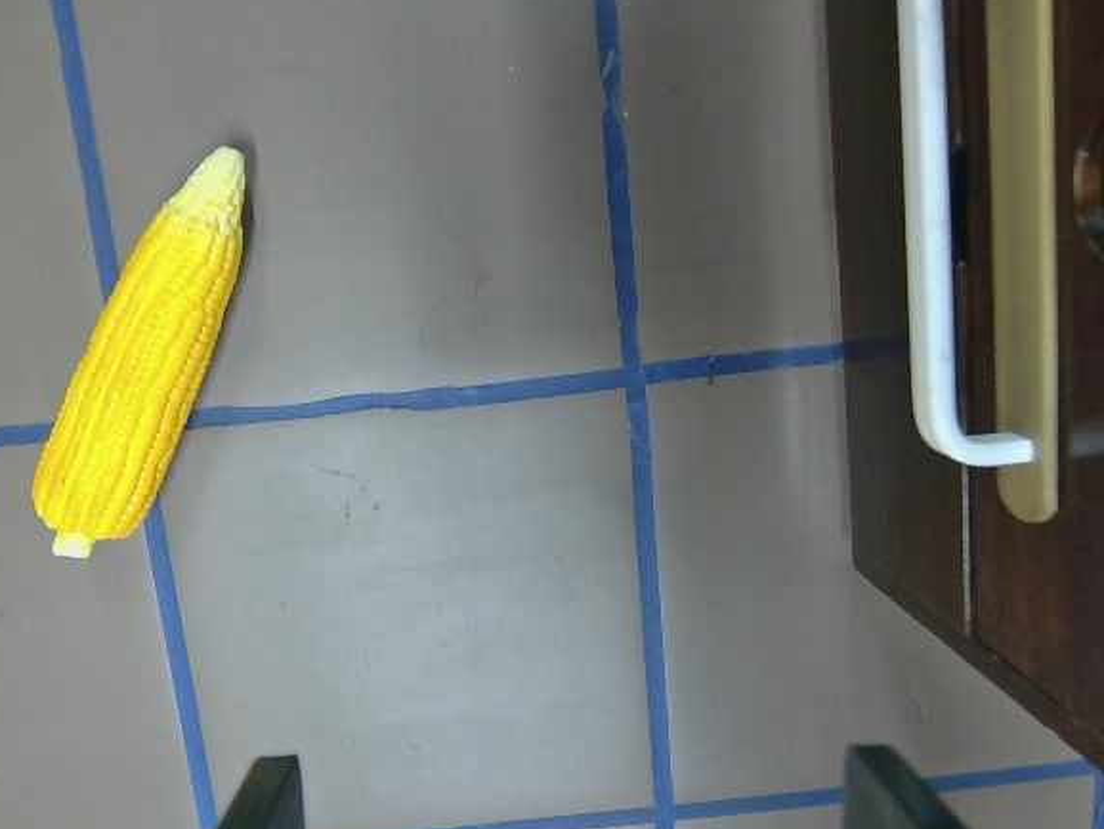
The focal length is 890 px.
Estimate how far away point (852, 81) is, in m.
0.398
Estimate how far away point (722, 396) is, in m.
0.459
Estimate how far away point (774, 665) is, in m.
0.495
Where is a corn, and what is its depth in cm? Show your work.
Location: (138, 377)
Edges: (67, 554), (229, 150)
Span in pixels = sqrt((229 - 67)^2 + (554 - 150)^2) = 435 px
Actual span: about 21.9 cm
Distance from the camera = focal length * actual span / span in pixels = 890 * 21.9 / 435 = 44.8 cm
